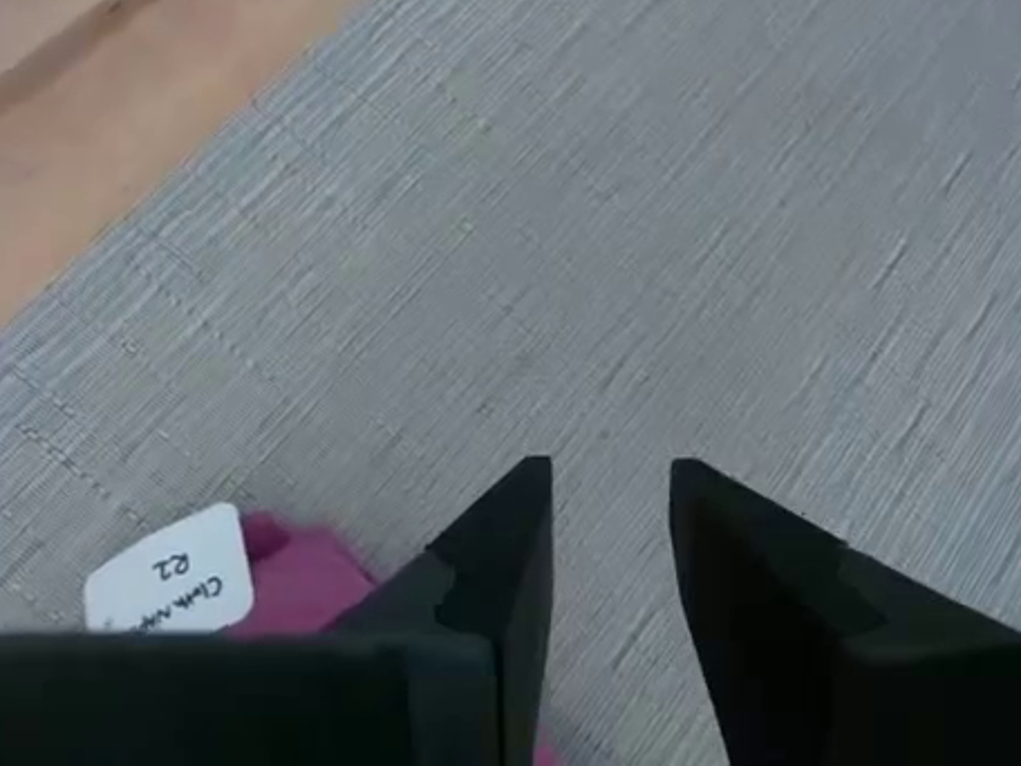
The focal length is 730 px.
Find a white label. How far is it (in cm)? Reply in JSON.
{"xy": [175, 585], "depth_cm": 20.9}
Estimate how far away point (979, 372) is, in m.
0.28
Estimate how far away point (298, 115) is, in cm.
24.2
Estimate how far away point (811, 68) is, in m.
0.28
